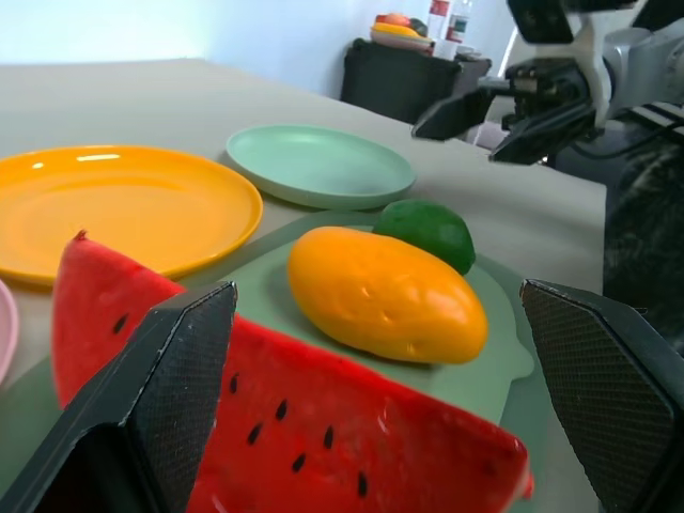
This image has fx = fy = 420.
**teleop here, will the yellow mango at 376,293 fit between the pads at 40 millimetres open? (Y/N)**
N.

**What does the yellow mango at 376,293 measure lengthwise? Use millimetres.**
110 millimetres.

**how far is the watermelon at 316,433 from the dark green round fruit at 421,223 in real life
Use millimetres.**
186 millimetres.

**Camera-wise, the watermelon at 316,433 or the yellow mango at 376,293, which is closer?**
The watermelon.

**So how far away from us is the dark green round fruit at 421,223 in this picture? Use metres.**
0.275 metres.

